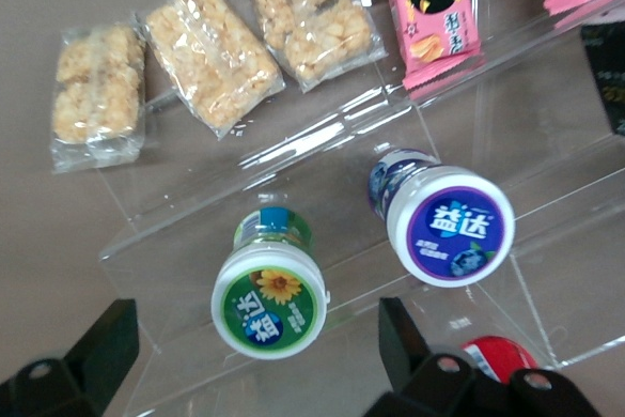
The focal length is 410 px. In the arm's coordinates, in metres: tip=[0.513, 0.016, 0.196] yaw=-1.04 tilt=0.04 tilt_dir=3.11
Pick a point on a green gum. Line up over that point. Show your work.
Green gum: pixel (269, 296)
Where the gripper would land: (268, 266)
Gap right in the image ≈ 0.001 m
Gap up in the image ≈ -0.014 m
Image right, in the arm's axes = (cos(yaw), sin(yaw)) = (cos(-1.04), sin(-1.04)) = (0.506, -0.862)
Image up, in the arm's axes = (-sin(yaw), cos(yaw)) = (0.862, 0.506)
Move = gap right × image right + gap up × image up = 0.001 × (0.506, -0.862) + (-0.014) × (0.862, 0.506) = (-0.012, -0.008) m
New position = tip + move = (0.513, 0.016) + (-0.012, -0.008) = (0.501, 0.008) m
Length of the move = √((-0.012)² + (-0.008)²) = 0.014 m
Lined up already (within 0.02 m)? 0.014 < 0.02, so yes
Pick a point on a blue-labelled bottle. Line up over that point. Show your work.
Blue-labelled bottle: pixel (452, 228)
Where the gripper would land: (268, 266)
Gap right in the image ≈ 0.083 m
Gap up in the image ≈ 0.016 m
Image right, in the arm's axes = (cos(yaw), sin(yaw)) = (cos(-1.04), sin(-1.04)) = (0.506, -0.862)
Image up, in the arm's axes = (-sin(yaw), cos(yaw)) = (0.862, 0.506)
Move = gap right × image right + gap up × image up = 0.083 × (0.506, -0.862) + 0.016 × (0.862, 0.506) = (0.056, -0.063) m
New position = tip + move = (0.513, 0.016) + (0.056, -0.063) = (0.569, -0.047) m
Length of the move = √(0.056² + (-0.063)²) = 0.084 m
Lined up already (within 0.02 m)? 0.084 ≥ 0.02, so no
